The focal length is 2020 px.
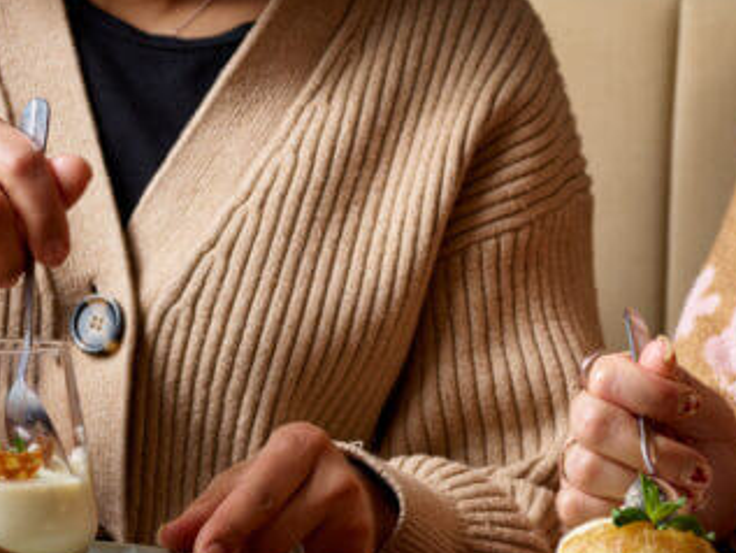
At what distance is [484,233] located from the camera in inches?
63.5

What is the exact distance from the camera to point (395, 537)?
4.23 ft

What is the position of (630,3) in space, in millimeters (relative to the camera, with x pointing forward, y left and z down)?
(2152, -281, -292)

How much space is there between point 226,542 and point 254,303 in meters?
0.40

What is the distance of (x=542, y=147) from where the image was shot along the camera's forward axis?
5.43ft

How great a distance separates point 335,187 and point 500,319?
170 mm

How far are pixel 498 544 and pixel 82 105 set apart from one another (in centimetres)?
47

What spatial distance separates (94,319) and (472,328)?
1.01ft

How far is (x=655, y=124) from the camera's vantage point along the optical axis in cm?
213

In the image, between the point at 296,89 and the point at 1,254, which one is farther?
the point at 296,89

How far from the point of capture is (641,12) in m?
2.15

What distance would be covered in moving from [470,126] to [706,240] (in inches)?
22.8

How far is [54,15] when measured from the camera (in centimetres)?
161

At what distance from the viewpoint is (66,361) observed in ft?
3.59

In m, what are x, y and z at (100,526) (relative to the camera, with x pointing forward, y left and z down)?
(1.44, 0.19, 0.18)

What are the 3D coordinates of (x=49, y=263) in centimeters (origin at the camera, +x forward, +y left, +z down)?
(116, 18, -1)

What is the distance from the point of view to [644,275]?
6.98 ft

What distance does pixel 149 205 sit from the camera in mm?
1559

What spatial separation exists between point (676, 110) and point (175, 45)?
2.25 ft

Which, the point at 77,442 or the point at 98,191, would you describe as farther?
the point at 98,191
